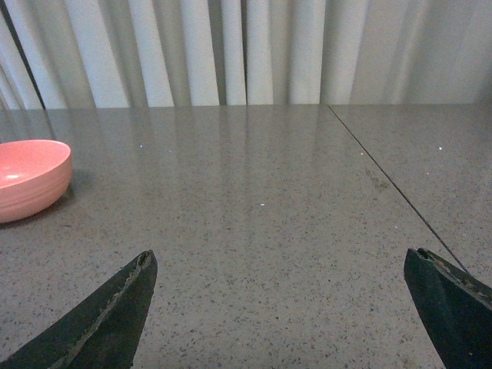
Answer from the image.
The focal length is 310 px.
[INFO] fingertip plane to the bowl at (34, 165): 273 millimeters.
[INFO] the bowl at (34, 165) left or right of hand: Left.
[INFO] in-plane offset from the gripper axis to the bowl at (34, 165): Left 279 millimeters, then down 99 millimeters.
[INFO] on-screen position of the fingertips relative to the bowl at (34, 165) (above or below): Below.
